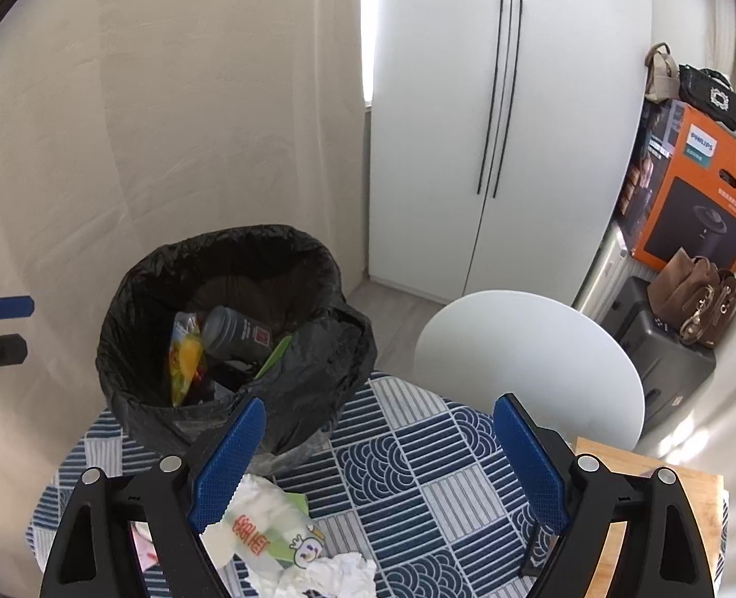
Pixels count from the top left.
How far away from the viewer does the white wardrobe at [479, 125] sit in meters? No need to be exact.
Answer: 0.96 m
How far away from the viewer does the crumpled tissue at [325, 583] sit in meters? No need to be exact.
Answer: 0.20 m
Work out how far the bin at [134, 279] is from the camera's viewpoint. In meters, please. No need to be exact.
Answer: 0.27 m
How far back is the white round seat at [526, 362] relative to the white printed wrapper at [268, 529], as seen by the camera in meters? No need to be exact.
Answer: 0.21 m
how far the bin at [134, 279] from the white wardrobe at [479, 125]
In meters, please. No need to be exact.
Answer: 1.11 m
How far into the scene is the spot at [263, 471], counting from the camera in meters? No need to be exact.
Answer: 0.26 m
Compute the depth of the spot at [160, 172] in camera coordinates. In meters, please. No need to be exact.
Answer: 0.49 m
